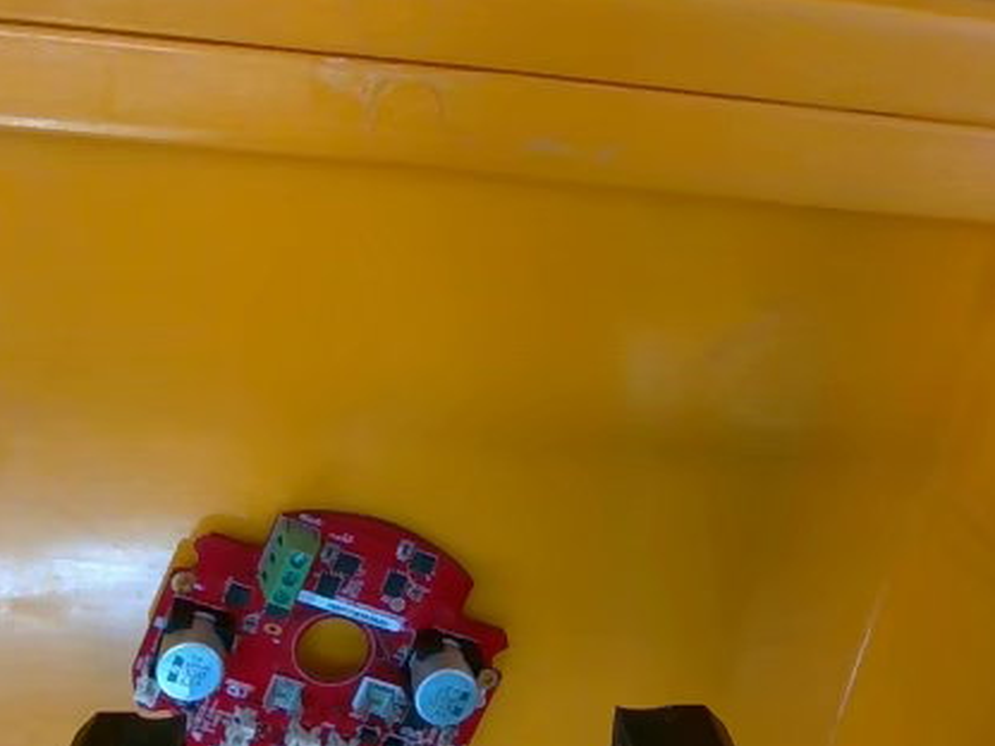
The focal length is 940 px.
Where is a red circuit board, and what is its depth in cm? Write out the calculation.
Location: (393, 586)
Endpoints: (153, 609), (477, 727)
Apparent size = √((477 − 153)² + (727 − 609)²) = 345 px
Physical size ≈ 9.1 cm
Depth = focal length × physical size / apparent size = 940 × 9.1 / 345 = 24.8 cm
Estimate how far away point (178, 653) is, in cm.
22.0
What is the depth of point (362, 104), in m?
0.136
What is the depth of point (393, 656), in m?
0.244
